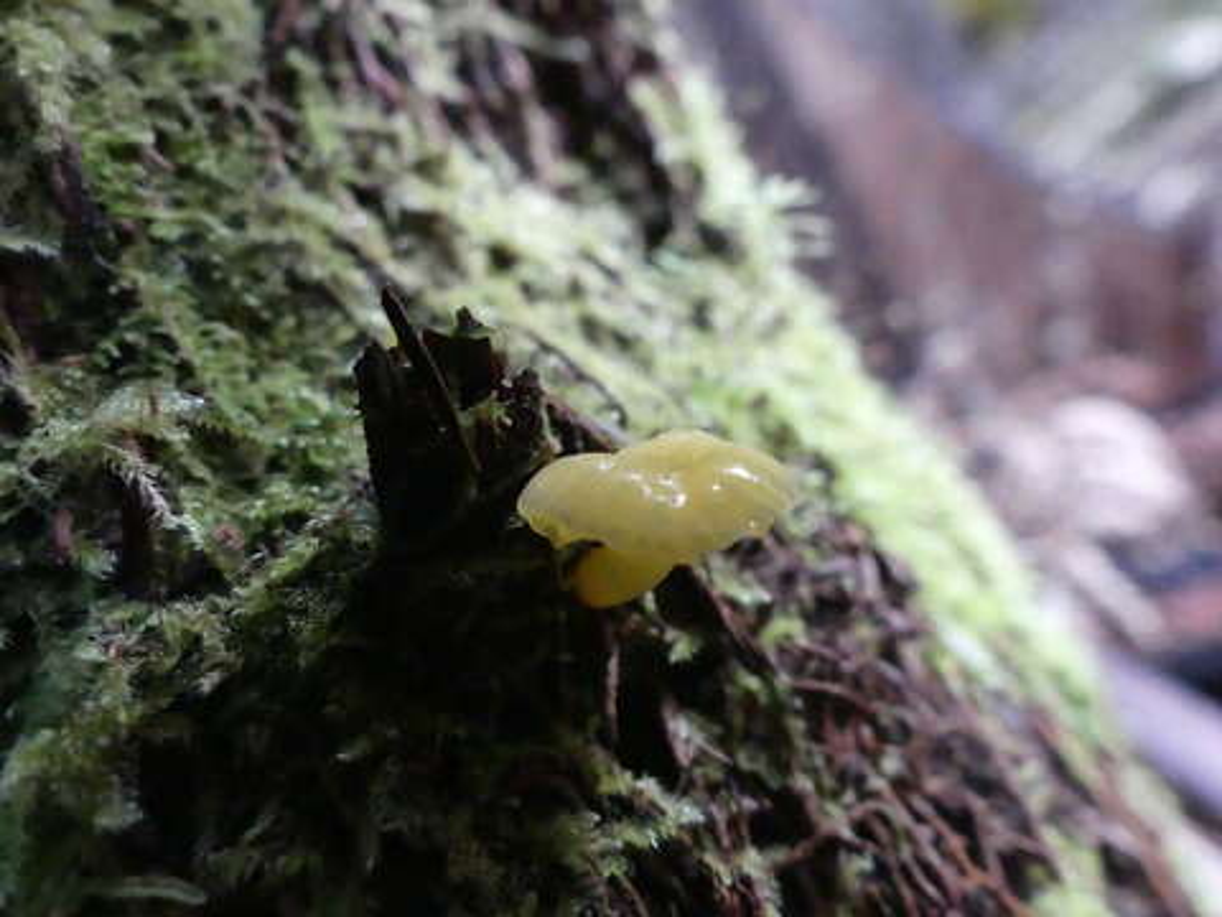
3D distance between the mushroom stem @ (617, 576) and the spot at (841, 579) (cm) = 3.1
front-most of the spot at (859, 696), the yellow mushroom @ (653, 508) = yellow mushroom @ (653, 508)
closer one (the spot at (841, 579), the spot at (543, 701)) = spot at (543, 701)
